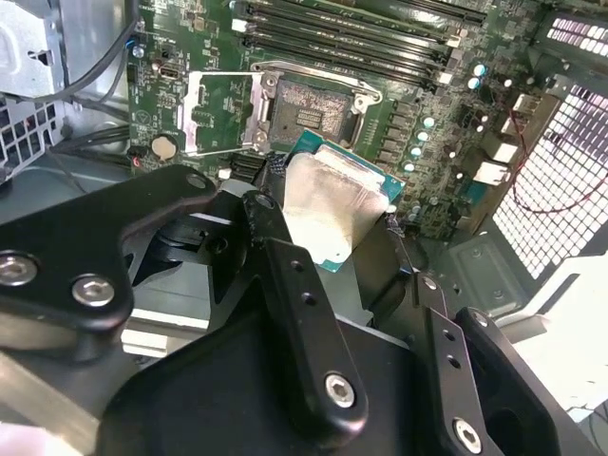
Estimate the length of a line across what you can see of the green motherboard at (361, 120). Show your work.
Actual size ≈ 29.5 cm
Edge pixels: (131, 120), (499, 120)
Size in pixels = 499 - 131 = 368 px
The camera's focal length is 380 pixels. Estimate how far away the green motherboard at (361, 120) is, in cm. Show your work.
Depth = focal length · actual size / size in pixels = 380 · 29.5 / 368 = 30.5 cm
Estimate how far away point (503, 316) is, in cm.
24.2
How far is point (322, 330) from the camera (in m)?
0.071
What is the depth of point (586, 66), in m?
0.224
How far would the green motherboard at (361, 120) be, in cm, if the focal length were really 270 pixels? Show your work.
Depth = focal length · actual size / size in pixels = 270 · 29.5 / 368 = 21.6 cm
